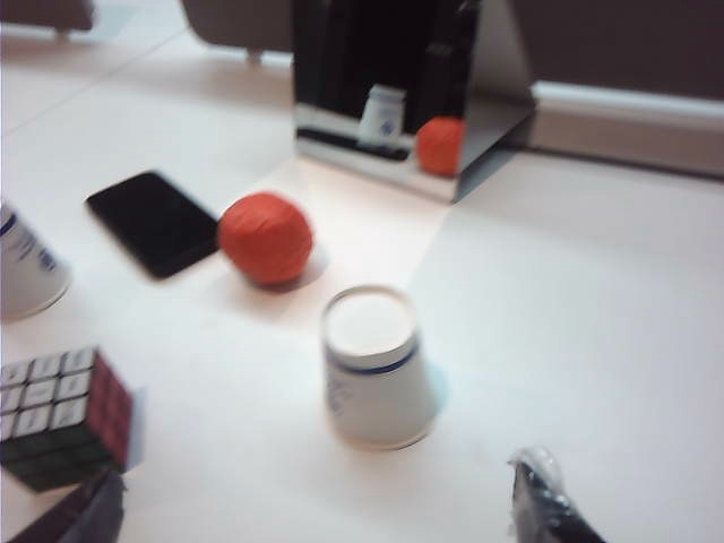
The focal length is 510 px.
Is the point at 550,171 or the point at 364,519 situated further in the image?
the point at 550,171

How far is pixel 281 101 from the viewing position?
674 mm

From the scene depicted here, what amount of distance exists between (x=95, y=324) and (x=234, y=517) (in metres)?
0.207

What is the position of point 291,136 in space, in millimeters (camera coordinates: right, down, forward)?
(-91, -157, 605)

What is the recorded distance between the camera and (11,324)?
1.368ft

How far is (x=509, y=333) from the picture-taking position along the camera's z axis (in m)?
0.375

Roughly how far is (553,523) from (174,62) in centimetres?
86.1

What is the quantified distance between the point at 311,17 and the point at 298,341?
0.315m

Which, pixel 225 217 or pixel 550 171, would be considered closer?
pixel 225 217

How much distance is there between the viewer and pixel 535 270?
419 mm

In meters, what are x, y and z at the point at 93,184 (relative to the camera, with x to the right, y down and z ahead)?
(-0.297, -0.092, 0.559)

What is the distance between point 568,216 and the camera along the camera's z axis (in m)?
0.465

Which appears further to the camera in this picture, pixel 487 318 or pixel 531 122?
pixel 531 122

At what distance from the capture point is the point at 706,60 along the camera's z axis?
535 mm

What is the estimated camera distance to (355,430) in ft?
1.023

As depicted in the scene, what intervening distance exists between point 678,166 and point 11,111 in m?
0.828

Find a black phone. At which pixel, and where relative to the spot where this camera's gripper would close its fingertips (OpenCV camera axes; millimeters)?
(156, 221), offset (-191, -83, 392)

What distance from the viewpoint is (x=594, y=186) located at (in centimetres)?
49.4
